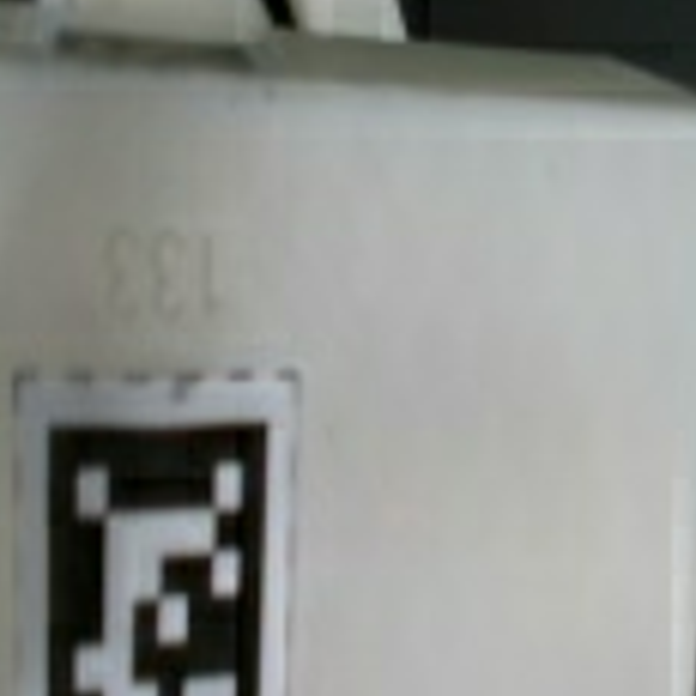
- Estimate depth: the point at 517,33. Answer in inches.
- 10.4 inches
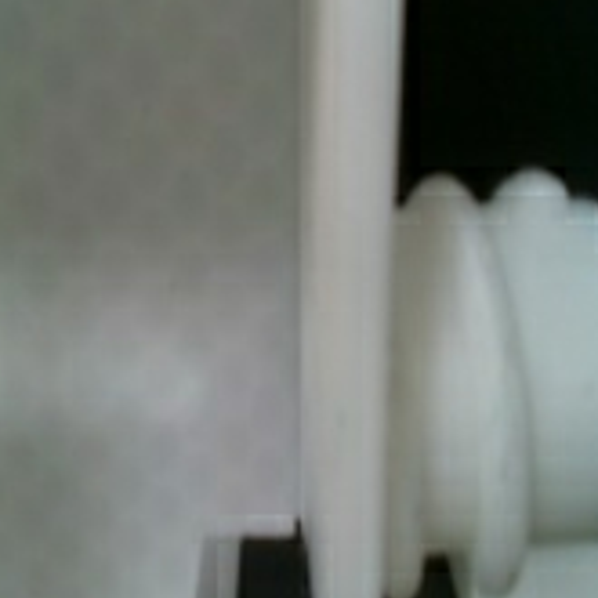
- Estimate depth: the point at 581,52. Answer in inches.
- 3.4 inches
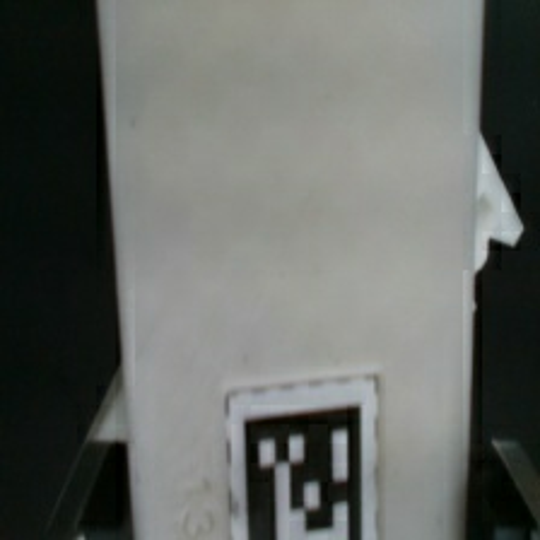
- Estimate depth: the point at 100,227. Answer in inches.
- 8.5 inches
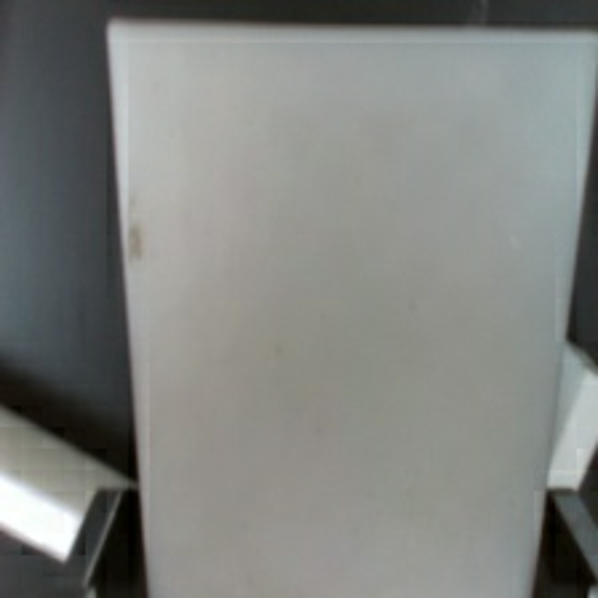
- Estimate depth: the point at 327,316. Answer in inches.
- 2.8 inches
